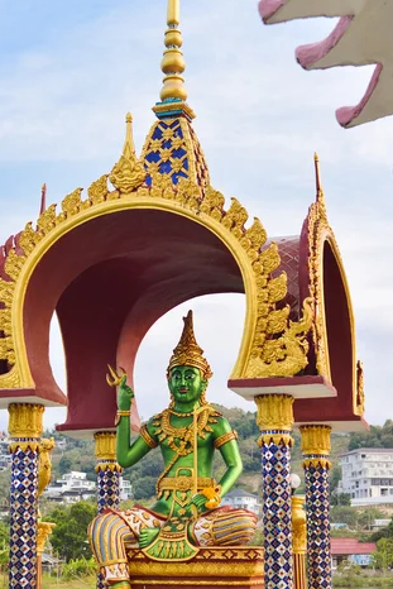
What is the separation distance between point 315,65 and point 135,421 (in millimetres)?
7400

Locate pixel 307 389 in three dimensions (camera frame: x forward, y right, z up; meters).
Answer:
(7.80, 0.83, -0.71)

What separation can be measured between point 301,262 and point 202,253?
1352 millimetres

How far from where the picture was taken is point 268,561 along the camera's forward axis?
24.7 ft

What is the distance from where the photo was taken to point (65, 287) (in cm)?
904

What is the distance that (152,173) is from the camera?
27.6 feet

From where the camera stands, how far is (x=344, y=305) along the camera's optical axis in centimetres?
989

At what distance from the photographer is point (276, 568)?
7506 mm

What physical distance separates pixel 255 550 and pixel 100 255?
9.21 feet

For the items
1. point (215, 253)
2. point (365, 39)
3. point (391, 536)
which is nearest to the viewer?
point (365, 39)

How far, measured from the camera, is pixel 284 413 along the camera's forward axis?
786 centimetres

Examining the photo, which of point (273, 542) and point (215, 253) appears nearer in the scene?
point (273, 542)

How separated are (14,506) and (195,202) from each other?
2.79m

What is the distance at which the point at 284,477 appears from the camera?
7.73m

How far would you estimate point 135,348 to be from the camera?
10.5 metres

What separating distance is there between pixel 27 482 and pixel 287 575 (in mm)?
2213

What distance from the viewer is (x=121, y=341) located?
33.3ft

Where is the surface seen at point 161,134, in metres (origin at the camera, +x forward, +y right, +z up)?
(9.12, -0.31, 1.40)

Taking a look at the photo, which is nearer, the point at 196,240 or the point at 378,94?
the point at 378,94

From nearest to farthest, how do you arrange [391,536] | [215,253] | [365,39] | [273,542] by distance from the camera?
[365,39]
[273,542]
[215,253]
[391,536]

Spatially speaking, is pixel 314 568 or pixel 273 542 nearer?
pixel 273 542

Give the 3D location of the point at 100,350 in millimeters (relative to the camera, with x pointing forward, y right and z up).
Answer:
(10100, -930, -545)

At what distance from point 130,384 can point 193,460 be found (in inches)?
59.1
